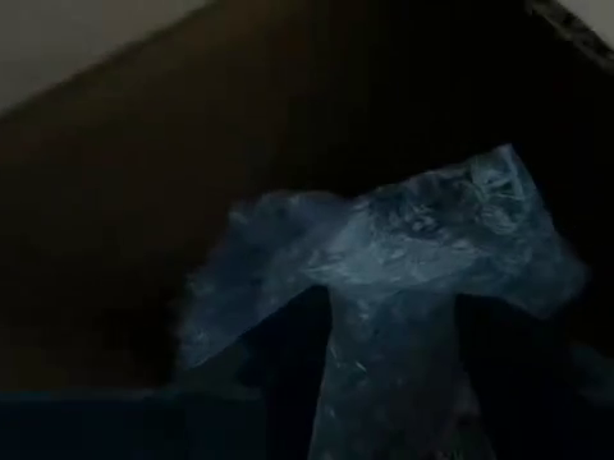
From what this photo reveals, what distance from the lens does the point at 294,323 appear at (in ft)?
0.259

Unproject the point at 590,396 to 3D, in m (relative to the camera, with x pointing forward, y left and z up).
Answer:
(0.051, -0.038, -0.022)

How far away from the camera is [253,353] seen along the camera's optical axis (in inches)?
2.67

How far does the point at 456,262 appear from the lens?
0.112m

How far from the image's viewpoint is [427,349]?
0.110 m

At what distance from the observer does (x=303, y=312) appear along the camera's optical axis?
0.279ft

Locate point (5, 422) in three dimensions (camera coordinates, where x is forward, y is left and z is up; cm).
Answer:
(3.6, 2.4, -1.6)

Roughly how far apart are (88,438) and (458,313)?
8.1 centimetres

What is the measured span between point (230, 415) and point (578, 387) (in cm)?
4.7

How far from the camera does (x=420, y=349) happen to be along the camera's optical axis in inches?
4.35

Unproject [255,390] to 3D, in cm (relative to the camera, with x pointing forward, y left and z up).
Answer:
(5.6, 0.7, -2.1)

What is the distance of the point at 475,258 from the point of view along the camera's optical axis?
11.1cm

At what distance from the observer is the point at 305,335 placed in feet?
0.249

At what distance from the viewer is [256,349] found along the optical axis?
2.73 inches
